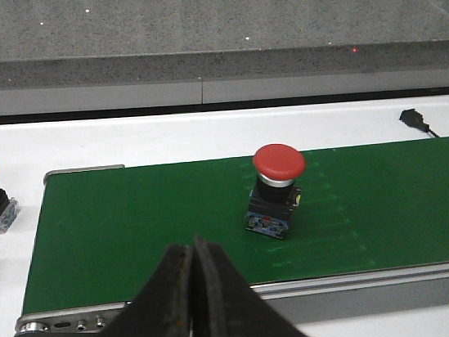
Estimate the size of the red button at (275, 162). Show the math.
Real size ≈ 3.8 cm
Edge pixels: (253, 162), (305, 162)
Size in pixels = 305 - 253 = 52 px
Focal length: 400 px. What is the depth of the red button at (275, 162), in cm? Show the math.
Distance from the camera = focal length * real size / size in pixels = 400 * 3.8 / 52 = 29.2 cm
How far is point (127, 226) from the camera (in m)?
0.353
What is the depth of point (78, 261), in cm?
32.7
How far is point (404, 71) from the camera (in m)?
0.586
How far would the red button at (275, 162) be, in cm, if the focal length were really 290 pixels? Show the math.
Distance from the camera = focal length * real size / size in pixels = 290 * 3.8 / 52 = 21.2 cm
